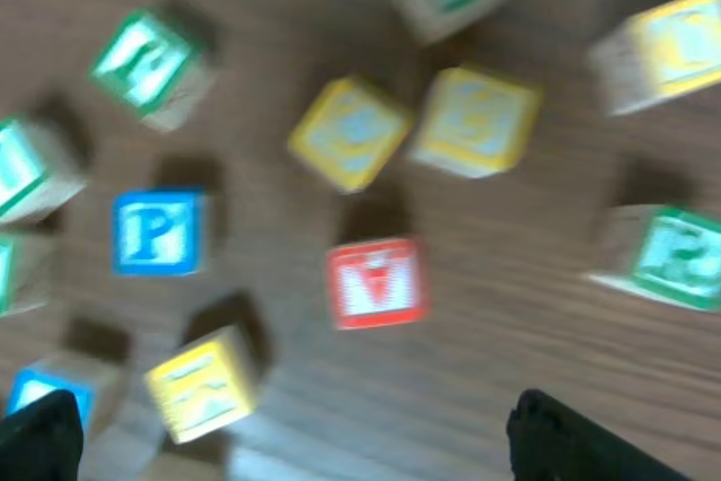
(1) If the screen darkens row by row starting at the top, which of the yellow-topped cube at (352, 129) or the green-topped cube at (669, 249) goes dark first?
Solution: the yellow-topped cube
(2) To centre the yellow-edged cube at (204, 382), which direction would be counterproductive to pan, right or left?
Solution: right
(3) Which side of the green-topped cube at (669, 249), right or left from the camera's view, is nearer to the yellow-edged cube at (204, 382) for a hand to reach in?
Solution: left
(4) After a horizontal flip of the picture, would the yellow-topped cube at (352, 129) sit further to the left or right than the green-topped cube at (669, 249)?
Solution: right
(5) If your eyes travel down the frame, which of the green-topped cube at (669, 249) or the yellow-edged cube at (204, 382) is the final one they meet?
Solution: the yellow-edged cube
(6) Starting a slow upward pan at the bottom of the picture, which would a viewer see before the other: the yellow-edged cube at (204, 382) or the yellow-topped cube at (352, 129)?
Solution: the yellow-edged cube
